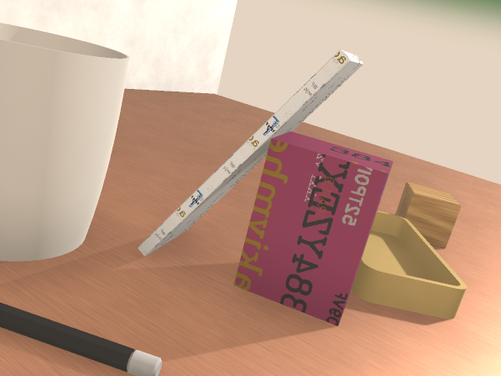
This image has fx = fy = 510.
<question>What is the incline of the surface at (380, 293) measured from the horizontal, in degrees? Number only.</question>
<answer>90</answer>
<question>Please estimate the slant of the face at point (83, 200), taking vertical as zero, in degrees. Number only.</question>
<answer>6</answer>
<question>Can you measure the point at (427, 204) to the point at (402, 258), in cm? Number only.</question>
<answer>8</answer>
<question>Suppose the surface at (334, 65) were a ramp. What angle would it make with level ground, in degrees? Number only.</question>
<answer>90</answer>
